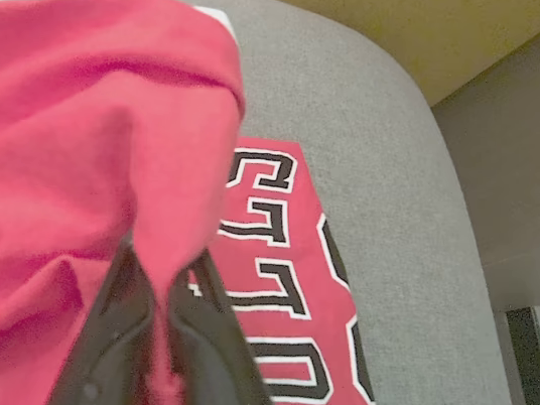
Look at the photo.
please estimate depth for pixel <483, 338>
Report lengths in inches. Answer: The camera is 11.9 in from pixel <483, 338>.
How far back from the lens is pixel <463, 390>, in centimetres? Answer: Maybe 27.7 cm.
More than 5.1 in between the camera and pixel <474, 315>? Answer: Yes
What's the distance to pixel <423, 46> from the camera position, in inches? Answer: That's 18.8 in.
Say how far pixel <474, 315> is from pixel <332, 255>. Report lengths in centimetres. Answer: I get 11.2 cm.
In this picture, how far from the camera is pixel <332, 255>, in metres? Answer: About 0.240 m.
